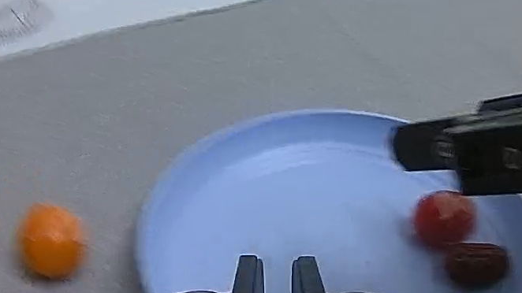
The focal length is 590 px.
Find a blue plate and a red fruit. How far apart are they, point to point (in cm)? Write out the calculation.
Blue plate: at (277, 190), depth ≈ 32.4 cm
Red fruit: at (444, 218), depth ≈ 28.2 cm
Offset across the image ≈ 8.4 cm
Depth offset = 32.4 - 28.2 = 4.2 cm
Distance = √(offset across the image² + depth offset²) = √(8.4² + 4.2²) = 9.4 cm
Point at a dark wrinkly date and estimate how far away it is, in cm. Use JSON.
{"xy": [475, 264], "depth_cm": 27.2}
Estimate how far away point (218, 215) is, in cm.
30.4
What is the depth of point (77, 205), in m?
0.32
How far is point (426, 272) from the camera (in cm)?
28.0
